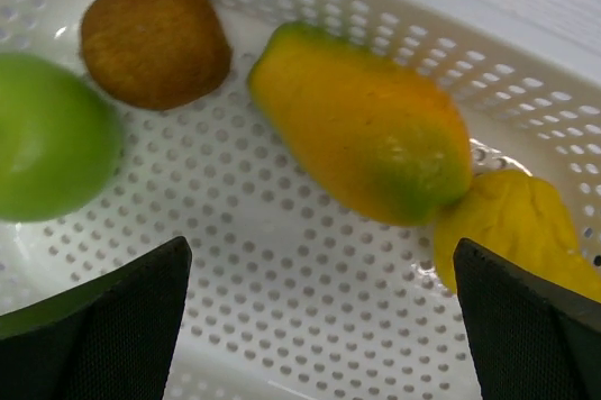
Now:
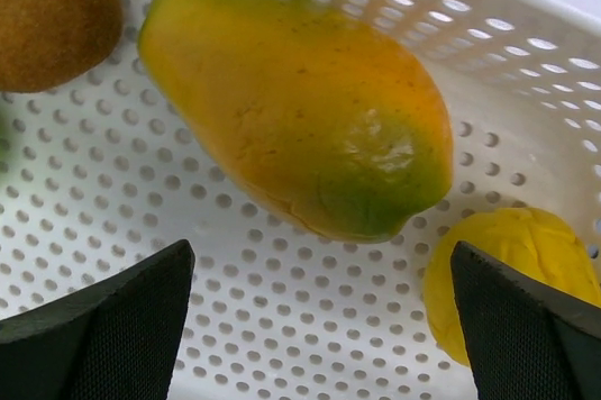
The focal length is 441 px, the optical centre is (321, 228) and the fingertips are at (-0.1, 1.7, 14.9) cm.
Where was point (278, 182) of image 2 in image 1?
[344, 174]
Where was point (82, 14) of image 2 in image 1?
[212, 55]
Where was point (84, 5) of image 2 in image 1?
[214, 49]
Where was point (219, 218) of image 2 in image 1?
[282, 218]
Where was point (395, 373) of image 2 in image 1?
[419, 363]
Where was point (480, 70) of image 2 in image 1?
[491, 108]
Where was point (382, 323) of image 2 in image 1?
[410, 315]
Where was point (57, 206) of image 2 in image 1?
[152, 204]
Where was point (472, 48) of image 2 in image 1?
[485, 90]
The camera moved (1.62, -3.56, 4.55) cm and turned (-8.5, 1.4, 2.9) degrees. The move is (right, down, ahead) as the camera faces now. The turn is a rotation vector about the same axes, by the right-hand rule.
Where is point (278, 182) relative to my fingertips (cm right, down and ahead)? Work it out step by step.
Same point in image 1: (344, 174)
Lens distortion: small
With the camera's turn undone = (344, 174) rotated by (8.5, -1.4, -2.9) degrees = (329, 105)
Disparity in y = 105 − 182 = -77 px
Pixels from centre = 105 − 228 = -123 px
Depth = (focal length × move down − pixels from centre × move ahead) / disparity = (441 × (-3.56) − (-123) × 4.55) / (-77) = (-1569.96 − (-559.65)) / (-77) = -1010.31 / (-77) = 13.1 cm
Right of the camera = (x − centre x) × depth / focal length = (278 − 321) × 13.1 / 441 = -1.3 cm
Down from the camera = (y − centre y) × depth / focal length = (182 − 228) × 13.1 / 441 = -1.4 cm
From the fingertips = (right, down, depth) − fingertips = (-1.3, -1.4, 13.1) − (-0.1, 1.7, 14.9) = (-1.2, -3.1, -1.8) cm
Between the fingers? no
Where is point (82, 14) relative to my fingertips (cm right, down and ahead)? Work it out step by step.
Same point in image 1: (212, 55)
Lens distortion: small
With the camera's turn undone = (212, 55) rotated by (8.5, -1.4, -2.9) degrees = (181, -21)
Disparity in x = 181 − 82 = 99 px
Pixels from centre = 181 − 321 = -140 px
Depth = (focal length × move right − pixels from centre × move ahead) / disparity = (441 × 1.62 − (-140) × 4.55) / 99 = (714.42 − (-637)) / 99 = 1351.42 / 99 = 13.7 cm
Right of the camera ≈ -7.6 cm
Down from the camera ≈ -6.7 cm
From the fingertips = (right, down, depth) − fingertips = (-7.6, -6.7, 13.7) − (-0.1, 1.7, 14.9) = (-7.5, -8.4, -1.2) cm
Between the fingers? no
